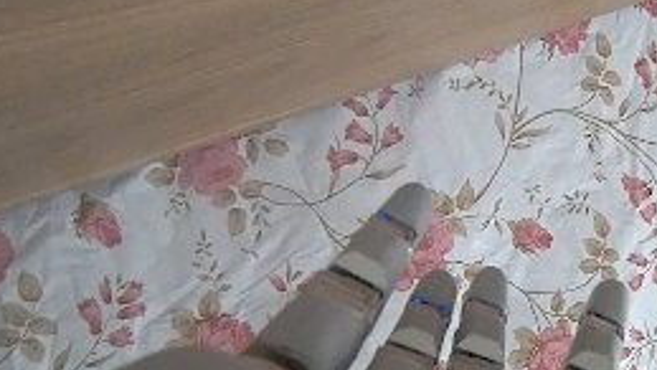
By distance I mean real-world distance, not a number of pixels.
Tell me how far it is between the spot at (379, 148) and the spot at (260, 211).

12.5 centimeters.

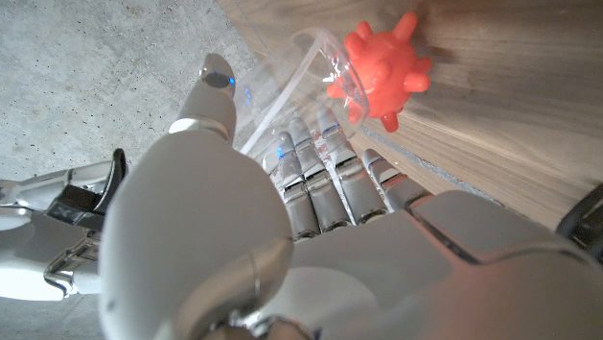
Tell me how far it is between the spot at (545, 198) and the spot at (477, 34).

11.9 centimeters.

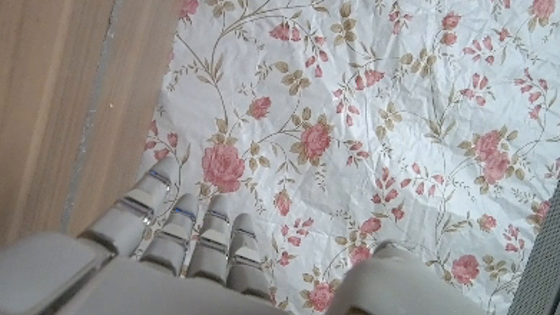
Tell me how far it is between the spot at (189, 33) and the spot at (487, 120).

58.5 centimeters.

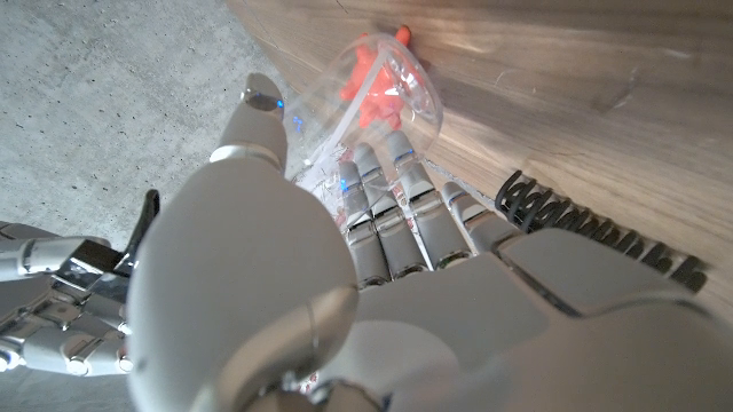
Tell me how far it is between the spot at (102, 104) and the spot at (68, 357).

68.7 centimeters.

